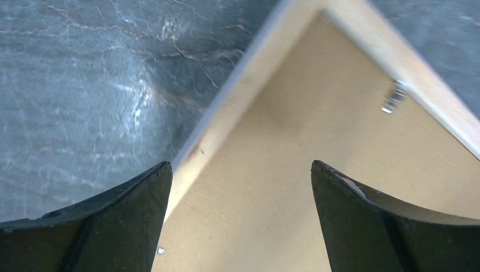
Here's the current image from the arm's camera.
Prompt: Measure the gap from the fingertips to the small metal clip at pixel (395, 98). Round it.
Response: The distance separating the small metal clip at pixel (395, 98) from the fingertips is 12 centimeters.

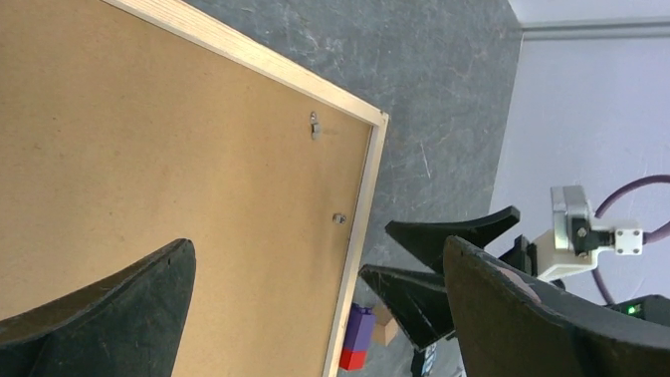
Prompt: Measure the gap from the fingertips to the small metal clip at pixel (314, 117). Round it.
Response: The distance separating the small metal clip at pixel (314, 117) from the fingertips is 21 centimeters.

